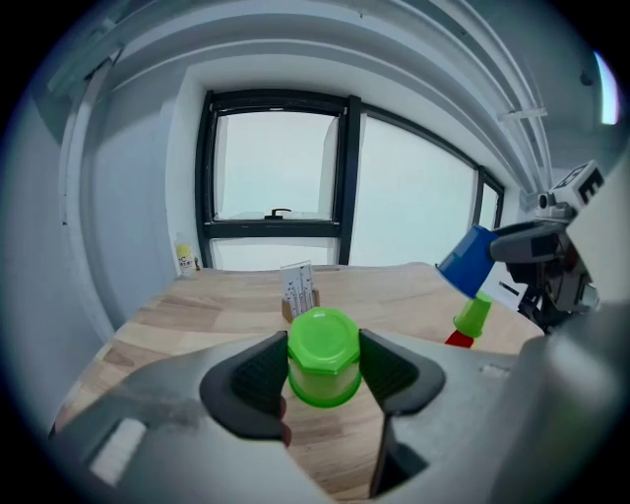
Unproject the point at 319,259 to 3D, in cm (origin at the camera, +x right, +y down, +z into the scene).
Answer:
(0.0, 2.3, 106.0)

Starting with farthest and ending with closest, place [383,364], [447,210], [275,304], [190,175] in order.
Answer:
1. [447,210]
2. [190,175]
3. [275,304]
4. [383,364]

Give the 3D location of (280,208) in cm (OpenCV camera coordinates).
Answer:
(-25.9, -31.6, 93.1)

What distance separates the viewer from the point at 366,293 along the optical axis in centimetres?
50.5

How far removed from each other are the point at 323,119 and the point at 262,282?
1029 mm

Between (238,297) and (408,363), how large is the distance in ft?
1.656

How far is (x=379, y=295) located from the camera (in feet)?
1.622

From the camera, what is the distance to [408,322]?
36.0cm

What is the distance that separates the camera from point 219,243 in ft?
2.867

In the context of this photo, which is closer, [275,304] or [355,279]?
[275,304]

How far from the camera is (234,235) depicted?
85.5 centimetres

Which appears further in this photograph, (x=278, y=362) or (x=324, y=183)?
(x=324, y=183)

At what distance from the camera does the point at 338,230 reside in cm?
96.1

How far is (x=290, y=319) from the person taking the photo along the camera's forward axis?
0.357m

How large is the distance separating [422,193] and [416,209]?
0.489 ft

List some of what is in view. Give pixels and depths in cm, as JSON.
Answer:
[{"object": "green cup", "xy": [320, 352], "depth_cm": 8.1}]

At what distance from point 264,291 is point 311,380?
1.490 feet

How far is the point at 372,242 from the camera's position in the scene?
1.104 m
